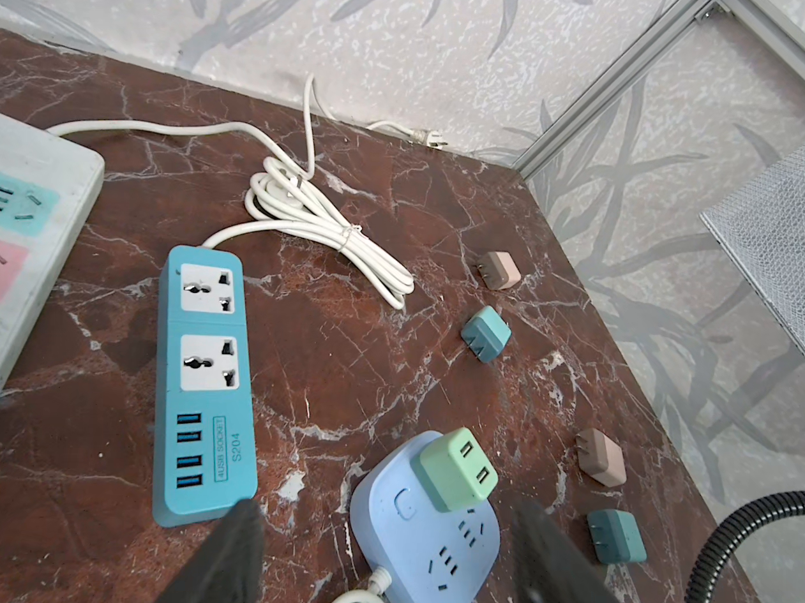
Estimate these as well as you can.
Query: Suppose a tracker confused the two and placed the teal power strip at the pale blue socket block near [13, 203]'s location. In the image, is its error toward the left or right?
Result: left
Query: In the camera's image, would moving the teal power strip straight to the left head it toward the pale blue socket block near [13, 203]?
Result: yes
